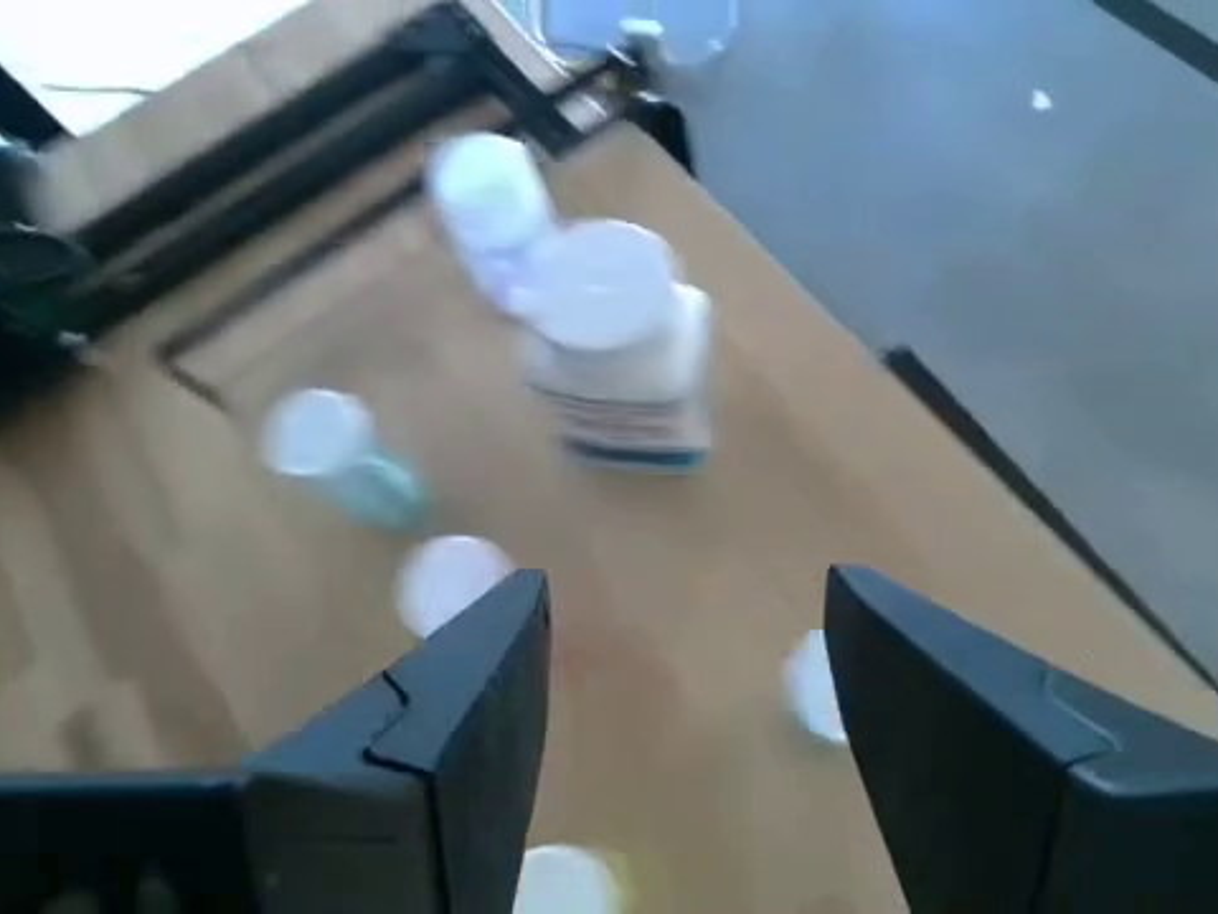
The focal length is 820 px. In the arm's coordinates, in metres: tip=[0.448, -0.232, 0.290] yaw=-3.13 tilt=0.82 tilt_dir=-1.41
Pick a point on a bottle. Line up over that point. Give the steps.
Bottle: at (615, 346)
Where the gripper would land: (739, 732)
Gap right in the image ≈ -0.022 m
Gap up in the image ≈ 0.080 m
Image right, in the arm's axes = (cos(yaw), sin(yaw)) = (cos(-3.13), sin(-3.13)) = (-1.000, -0.012)
Image up, in the arm's axes = (-sin(yaw), cos(yaw)) = (0.012, -1.000)
Move = gap right × image right + gap up × image up = -0.022 × (-1.000, -0.012) + 0.080 × (0.012, -1.000) = (0.023, -0.080) m
New position = tip + move = (0.448, -0.232) + (0.023, -0.080) = (0.471, -0.312) m
Length of the move = √(0.023² + (-0.080)²) = 0.083 m
Lined up before moving (within 0.02 m)? 0.083 ≥ 0.02, so no
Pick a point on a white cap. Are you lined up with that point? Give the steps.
White cap: at (458, 567)
Where the gripper would land: (739, 732)
Gap right in the image ≈ -0.065 m
Gap up in the image ≈ 0.033 m
Image right, in the arm's axes = (cos(yaw), sin(yaw)) = (cos(-3.13), sin(-3.13)) = (-1.000, -0.012)
Image up, in the arm's axes = (-sin(yaw), cos(yaw)) = (0.012, -1.000)
Move = gap right × image right + gap up × image up = -0.065 × (-1.000, -0.012) + 0.033 × (0.012, -1.000) = (0.065, -0.032) m
New position = tip + move = (0.448, -0.232) + (0.065, -0.032) = (0.513, -0.264) m
Length of the move = √(0.065² + (-0.032)²) = 0.072 m
Lined up (within 0.02 m)? 0.072 ≥ 0.02, so no
